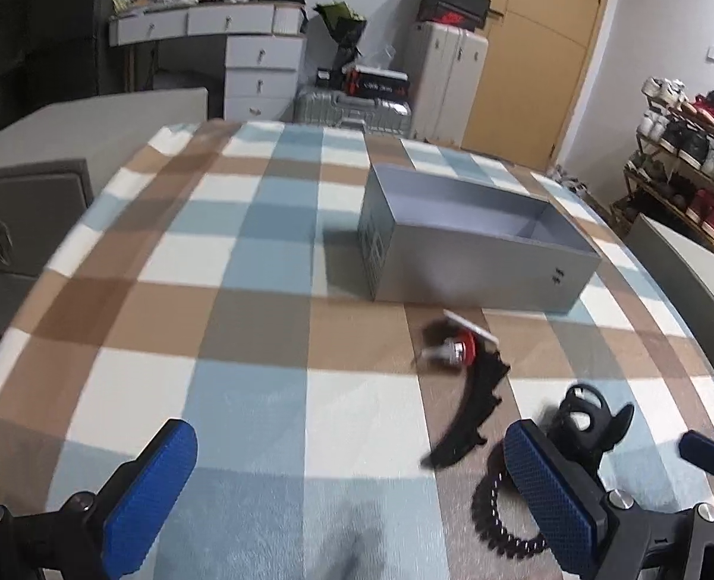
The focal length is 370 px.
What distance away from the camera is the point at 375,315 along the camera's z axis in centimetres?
24.2

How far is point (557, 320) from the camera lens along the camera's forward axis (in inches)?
10.95

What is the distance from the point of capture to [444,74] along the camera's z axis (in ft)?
4.702

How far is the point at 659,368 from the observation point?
258 mm

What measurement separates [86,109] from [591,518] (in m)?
0.749

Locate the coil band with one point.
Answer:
(494, 522)

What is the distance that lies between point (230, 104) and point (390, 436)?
1.760 metres

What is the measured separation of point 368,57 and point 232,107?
27.33 inches

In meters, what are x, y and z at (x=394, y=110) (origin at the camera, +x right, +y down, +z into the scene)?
(0.153, -0.736, 1.363)

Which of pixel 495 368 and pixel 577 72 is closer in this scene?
pixel 495 368

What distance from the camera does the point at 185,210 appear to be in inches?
12.04

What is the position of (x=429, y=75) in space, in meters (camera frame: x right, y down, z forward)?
(0.328, -0.978, 1.436)

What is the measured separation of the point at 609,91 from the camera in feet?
5.445

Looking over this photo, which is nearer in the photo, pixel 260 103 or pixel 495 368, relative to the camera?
pixel 495 368

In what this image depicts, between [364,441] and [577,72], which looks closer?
[364,441]

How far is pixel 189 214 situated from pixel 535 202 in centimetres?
32.1

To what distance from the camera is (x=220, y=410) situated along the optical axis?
168mm

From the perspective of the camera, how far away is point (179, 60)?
1.606m
